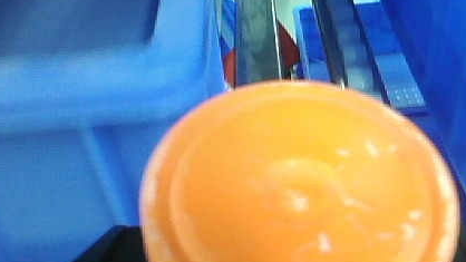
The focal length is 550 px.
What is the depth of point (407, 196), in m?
0.081
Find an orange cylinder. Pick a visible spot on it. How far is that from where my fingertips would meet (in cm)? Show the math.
Where the fingertips would meet: at (278, 238), depth ~ 12.0 cm
Orange cylinder: at (300, 204), depth ~ 7.7 cm
Ahead = object depth - fingertip depth = 7.7 - 12.0 = -4.3 cm
Right of the fingertips ~ 0.3 cm
Down from the fingertips ~ -1.6 cm
Straight-line distance = sqrt(ahead**2 + right**2 + down**2) = sqrt((-4.3)**2 + 0.3**2 + (-1.6)**2) = 4.6 cm
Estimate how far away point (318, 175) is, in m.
0.080
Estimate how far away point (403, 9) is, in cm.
47.5
